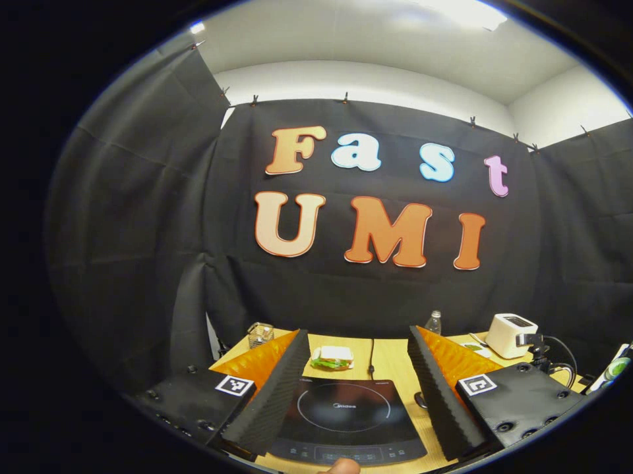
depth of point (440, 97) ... 40.8in
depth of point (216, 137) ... 37.9in
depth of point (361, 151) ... 35.3in
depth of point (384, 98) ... 43.5in
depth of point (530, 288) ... 26.1in
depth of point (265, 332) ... 25.3in
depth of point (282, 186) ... 37.9in
